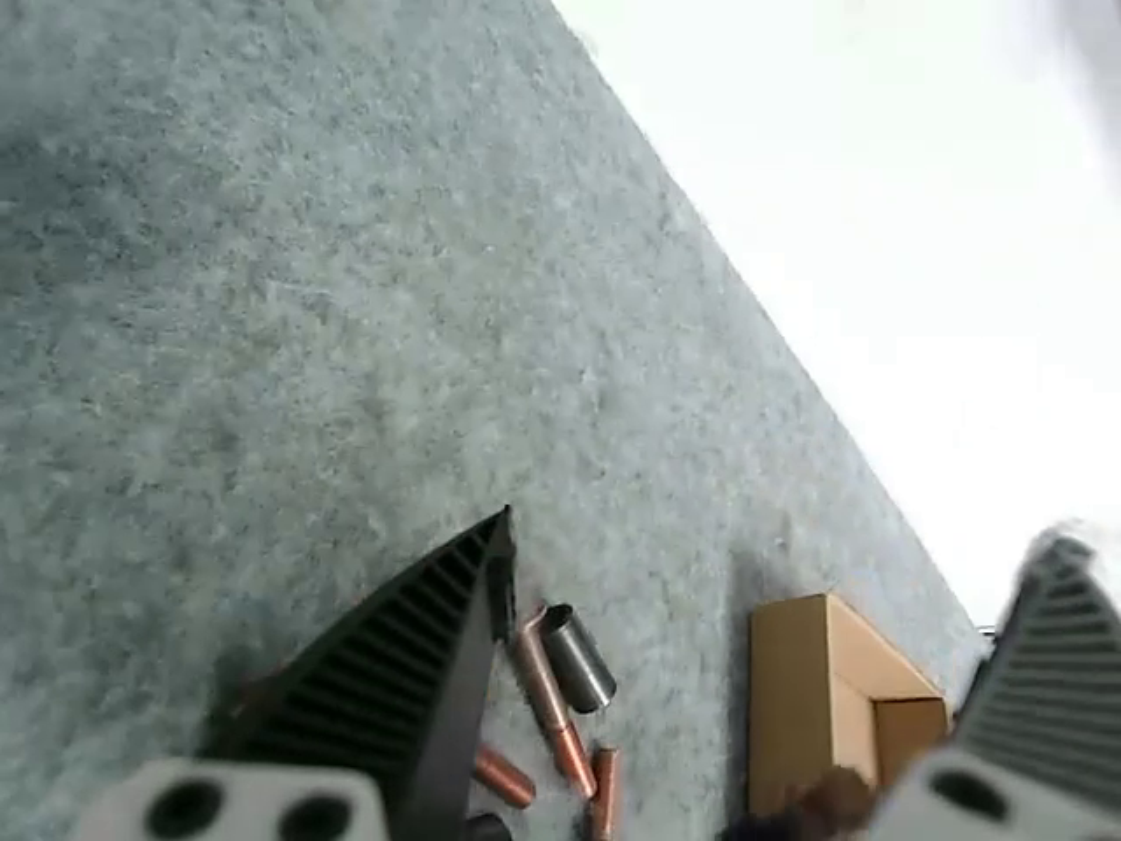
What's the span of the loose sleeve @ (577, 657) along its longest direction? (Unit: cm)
4

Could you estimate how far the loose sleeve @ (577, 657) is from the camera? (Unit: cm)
26

